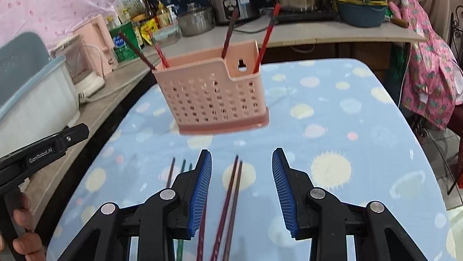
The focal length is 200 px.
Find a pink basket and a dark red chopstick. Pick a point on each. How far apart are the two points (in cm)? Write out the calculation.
Pink basket: at (210, 94), depth ≈ 34.0 cm
Dark red chopstick: at (226, 42), depth ≈ 34.3 cm
Difference in the image plane ≈ 9.5 cm
Depth difference = 34.3 - 34.0 = 0.3 cm
Distance = sqrt(difference in the image plane^2 + depth difference^2) = sqrt(9.5^2 + 0.3^2) = 9.5 cm
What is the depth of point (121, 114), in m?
0.547
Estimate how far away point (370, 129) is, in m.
0.303
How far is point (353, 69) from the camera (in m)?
0.478
